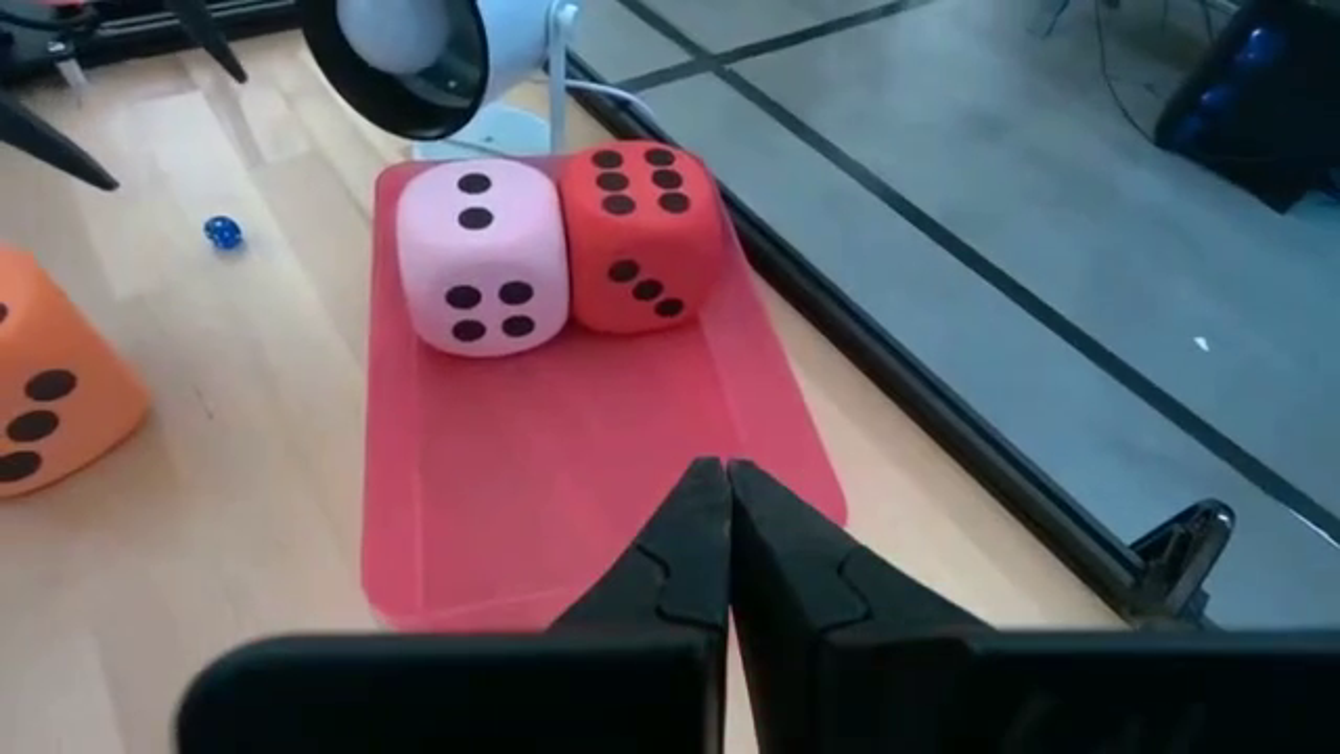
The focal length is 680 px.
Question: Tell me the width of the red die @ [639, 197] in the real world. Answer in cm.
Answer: 8.1 cm.

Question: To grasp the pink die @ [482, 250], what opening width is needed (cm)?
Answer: 7.7 cm.

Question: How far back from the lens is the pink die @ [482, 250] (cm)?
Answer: 32.1 cm.

